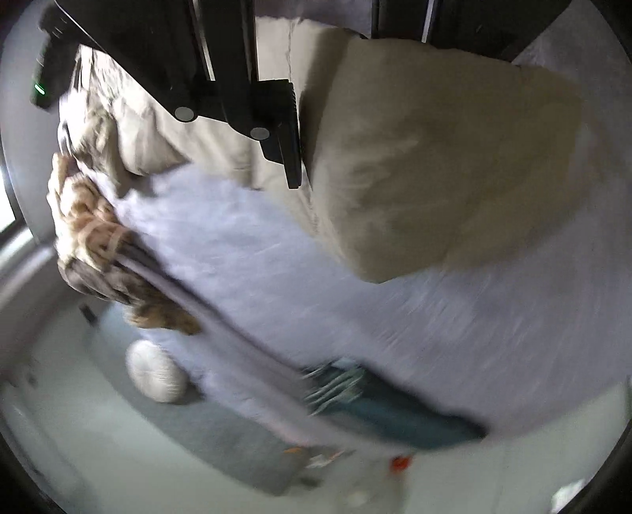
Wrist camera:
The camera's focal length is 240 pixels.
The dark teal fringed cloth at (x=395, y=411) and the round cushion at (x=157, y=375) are 1179 millimetres apart.
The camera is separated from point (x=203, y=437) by 917 millimetres.
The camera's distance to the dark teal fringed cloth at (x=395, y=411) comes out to 334 millimetres.
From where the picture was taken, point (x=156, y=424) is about 853 millimetres away.
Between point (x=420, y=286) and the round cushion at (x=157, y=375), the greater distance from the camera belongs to the round cushion at (x=157, y=375).
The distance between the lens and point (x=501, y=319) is 190 millimetres.
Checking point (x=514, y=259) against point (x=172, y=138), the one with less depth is point (x=514, y=259).
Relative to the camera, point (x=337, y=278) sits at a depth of 261 millimetres.
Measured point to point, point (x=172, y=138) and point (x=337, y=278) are 250 millimetres apart.
